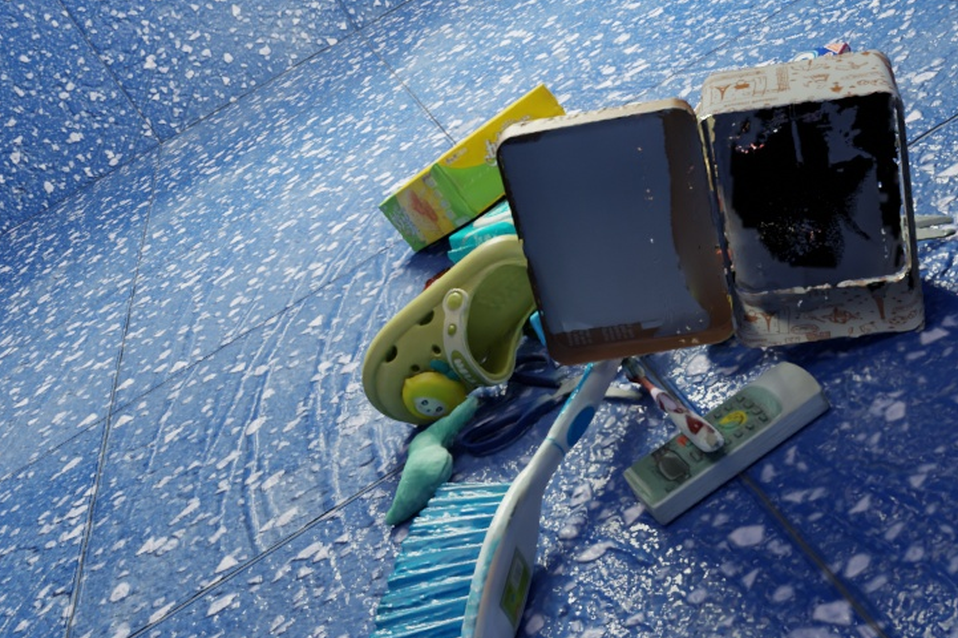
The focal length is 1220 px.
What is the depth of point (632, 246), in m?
0.932
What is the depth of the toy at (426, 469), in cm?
91.6
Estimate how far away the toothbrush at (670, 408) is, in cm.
81.9
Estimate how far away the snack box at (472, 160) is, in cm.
130.5
